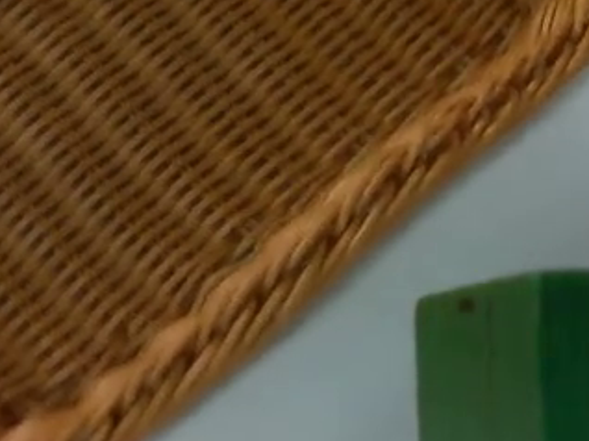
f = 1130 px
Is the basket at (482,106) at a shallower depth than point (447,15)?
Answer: yes
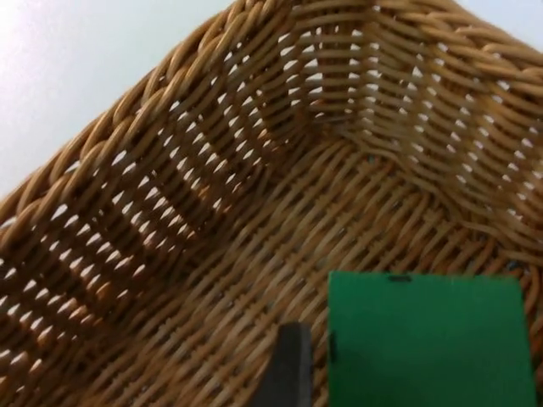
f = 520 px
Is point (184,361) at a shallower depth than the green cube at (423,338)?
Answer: no
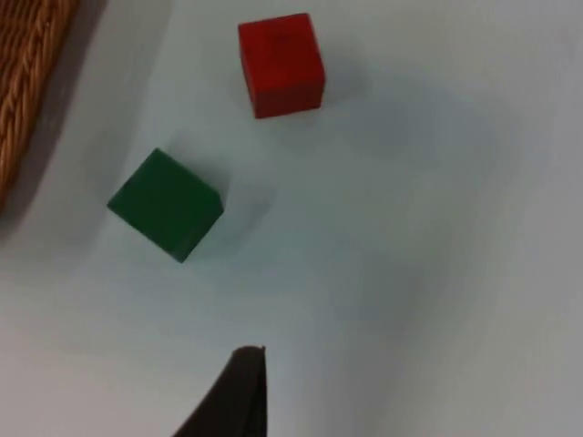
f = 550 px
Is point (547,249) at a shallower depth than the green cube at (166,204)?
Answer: no
